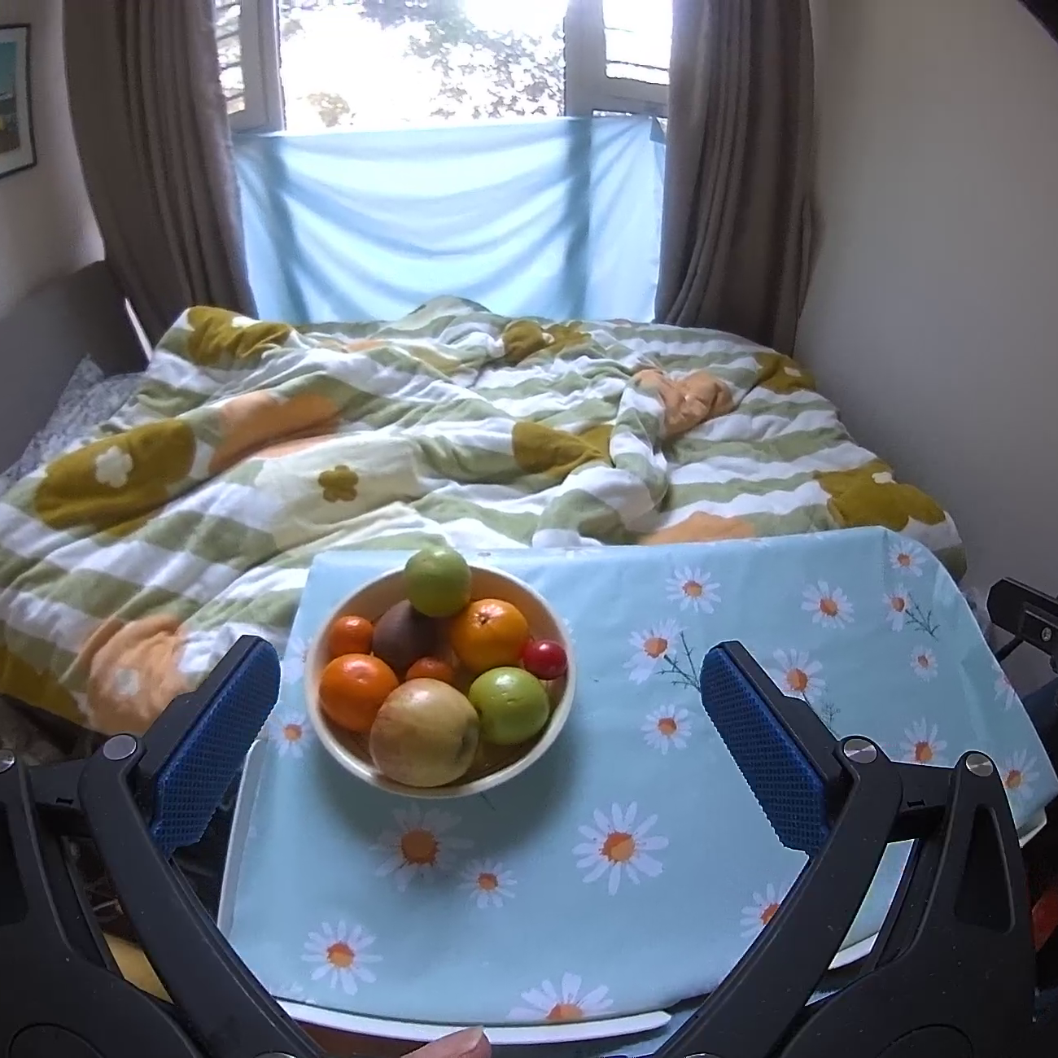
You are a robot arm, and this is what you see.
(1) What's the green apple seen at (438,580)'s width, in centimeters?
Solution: 4.9 cm
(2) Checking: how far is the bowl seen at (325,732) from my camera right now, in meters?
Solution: 0.304 m
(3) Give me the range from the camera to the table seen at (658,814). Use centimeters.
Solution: 28.3 cm
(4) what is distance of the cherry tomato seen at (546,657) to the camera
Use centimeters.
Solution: 33.6 cm
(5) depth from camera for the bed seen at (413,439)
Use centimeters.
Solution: 84.5 cm
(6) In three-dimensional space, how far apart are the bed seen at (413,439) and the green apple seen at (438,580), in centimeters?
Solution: 52.4 cm
